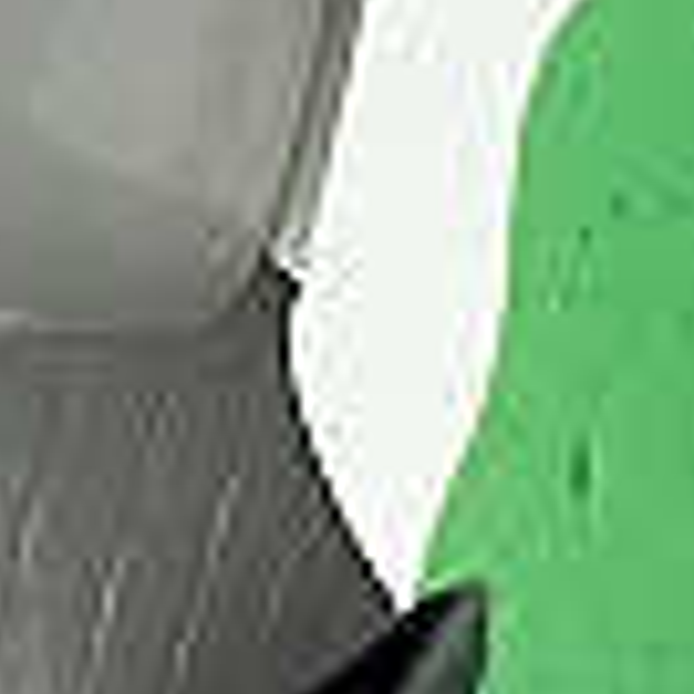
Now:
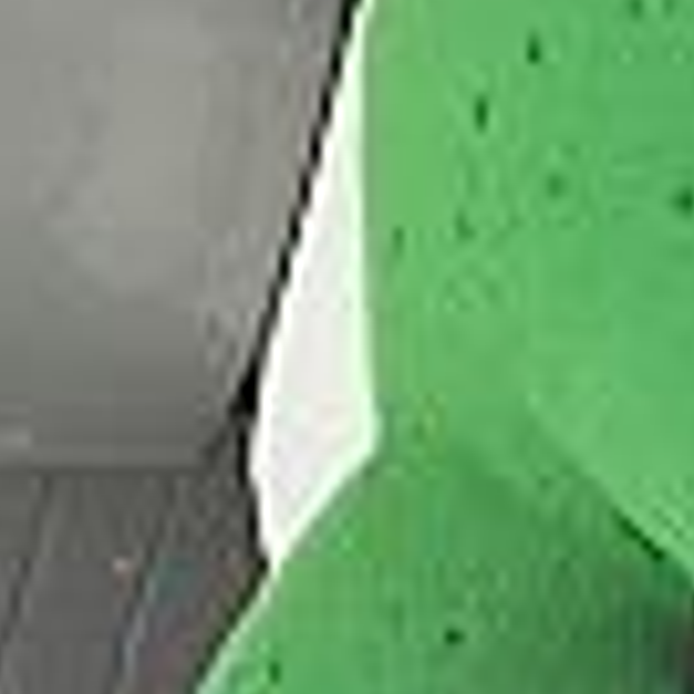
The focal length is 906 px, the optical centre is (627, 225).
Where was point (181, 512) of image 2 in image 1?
[191, 346]
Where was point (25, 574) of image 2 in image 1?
[59, 399]
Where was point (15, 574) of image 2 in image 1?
[50, 399]
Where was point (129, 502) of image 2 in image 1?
[146, 342]
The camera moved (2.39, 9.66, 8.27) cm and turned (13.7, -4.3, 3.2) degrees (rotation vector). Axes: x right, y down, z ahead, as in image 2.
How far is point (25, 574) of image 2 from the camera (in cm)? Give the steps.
In image 1: (59, 399)
Lens distortion: small
Without the rotation = (59, 399) rotated by (-13.7, 4.3, -3.2) degrees = (125, 658)
Parallax in x = 125 - 25 = 100 px
Pixels from centre = 125 - 627 = -502 px
Depth = (focal length * move right - pixels from centre * move ahead) / parallax = (906 * 2.39 - (-502) * 8.27) / 100 = (2165.34 - (-4151.54)) / 100 = 6316.88 / 100 = 63.2 cm
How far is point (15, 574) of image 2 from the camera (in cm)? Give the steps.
In image 1: (50, 399)
Lens distortion: small
Without the rotation = (50, 399) rotated by (-13.7, 4.3, -3.2) degrees = (116, 658)
Parallax in x = 116 - 15 = 101 px
Pixels from centre = 116 - 627 = -511 px
Depth = (focal length * move right - pixels from centre * move ahead) / parallax = (906 * 2.39 - (-511) * 8.27) / 101 = (2165.34 - (-4225.97)) / 101 = 6391.31 / 101 = 63.3 cm
